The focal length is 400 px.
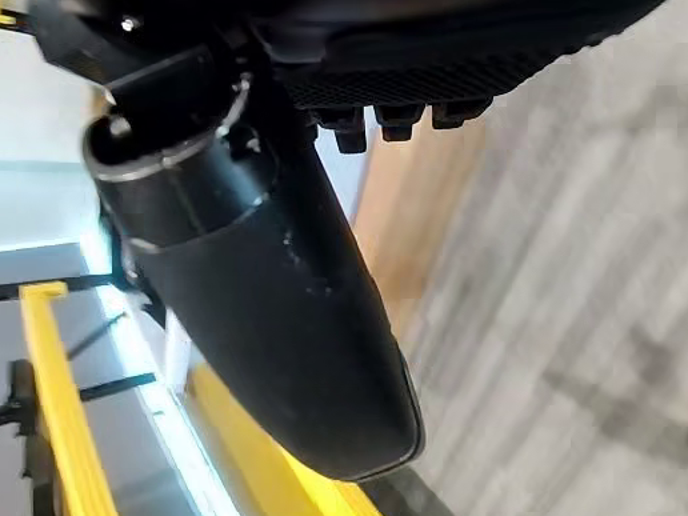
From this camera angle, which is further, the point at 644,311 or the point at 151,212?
the point at 644,311

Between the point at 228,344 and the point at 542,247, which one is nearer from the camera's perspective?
the point at 228,344

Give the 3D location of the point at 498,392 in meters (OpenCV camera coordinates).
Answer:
(0.286, 0.249, 0.743)

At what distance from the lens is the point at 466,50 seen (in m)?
0.060

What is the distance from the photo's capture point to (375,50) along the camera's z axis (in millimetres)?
60

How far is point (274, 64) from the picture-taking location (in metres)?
0.066

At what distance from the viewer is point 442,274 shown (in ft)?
2.699

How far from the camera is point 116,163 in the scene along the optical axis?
2.60 inches

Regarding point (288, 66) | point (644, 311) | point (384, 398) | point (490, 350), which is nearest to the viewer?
point (288, 66)

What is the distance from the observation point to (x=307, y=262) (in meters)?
0.078

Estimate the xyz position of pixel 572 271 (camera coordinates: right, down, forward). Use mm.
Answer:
(359, 21, 621)

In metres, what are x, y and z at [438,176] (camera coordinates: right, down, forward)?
(0.163, -0.141, 0.686)

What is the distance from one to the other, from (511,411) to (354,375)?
0.745 meters

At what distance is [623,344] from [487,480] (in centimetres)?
38.2

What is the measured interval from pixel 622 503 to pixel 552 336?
0.837ft

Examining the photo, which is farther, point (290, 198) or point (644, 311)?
point (644, 311)

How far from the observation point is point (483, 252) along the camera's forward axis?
29.27 inches

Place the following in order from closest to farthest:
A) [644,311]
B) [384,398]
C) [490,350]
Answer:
1. [384,398]
2. [644,311]
3. [490,350]

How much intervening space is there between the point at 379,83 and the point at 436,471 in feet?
3.130

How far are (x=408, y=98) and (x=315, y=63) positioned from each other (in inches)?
0.90

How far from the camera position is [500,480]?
2.464 feet

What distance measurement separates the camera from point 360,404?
0.301ft
